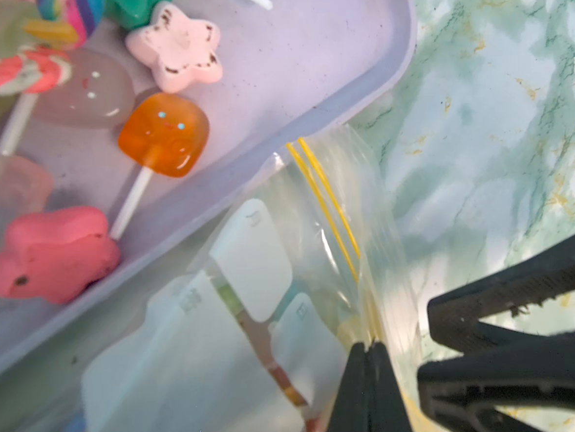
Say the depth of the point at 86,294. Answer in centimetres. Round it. about 10 cm
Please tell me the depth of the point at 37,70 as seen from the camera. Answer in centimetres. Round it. about 9 cm
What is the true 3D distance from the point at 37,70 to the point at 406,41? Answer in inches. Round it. about 5 in
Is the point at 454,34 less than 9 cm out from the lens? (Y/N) N
